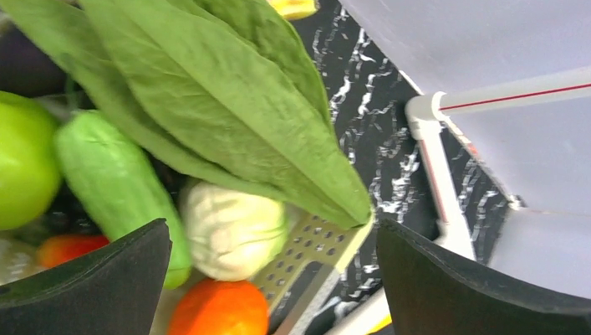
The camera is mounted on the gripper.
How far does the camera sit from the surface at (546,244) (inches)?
About 23.0 inches.
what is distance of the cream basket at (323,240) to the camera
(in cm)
Its depth is about 32.5 centimeters.
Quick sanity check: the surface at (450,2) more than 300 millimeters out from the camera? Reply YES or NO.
YES
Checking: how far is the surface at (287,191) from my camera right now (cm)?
I'd estimate 25.0 centimeters.
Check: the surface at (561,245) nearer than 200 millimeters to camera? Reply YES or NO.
NO
